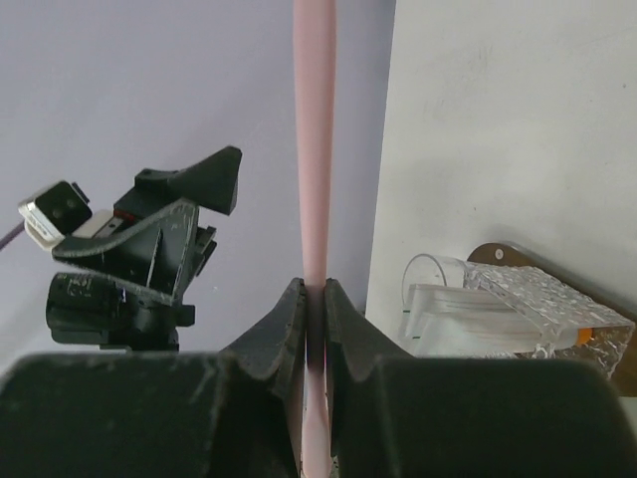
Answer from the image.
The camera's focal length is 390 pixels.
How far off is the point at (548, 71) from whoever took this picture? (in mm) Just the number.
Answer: 411
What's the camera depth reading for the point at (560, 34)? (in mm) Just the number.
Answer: 398
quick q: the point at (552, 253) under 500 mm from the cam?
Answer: Yes
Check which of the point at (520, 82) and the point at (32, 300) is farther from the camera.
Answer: point at (32, 300)
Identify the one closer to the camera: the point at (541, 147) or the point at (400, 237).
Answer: point at (541, 147)
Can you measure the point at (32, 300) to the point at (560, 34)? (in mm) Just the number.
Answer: 884
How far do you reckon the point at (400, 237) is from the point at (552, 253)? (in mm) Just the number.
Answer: 313
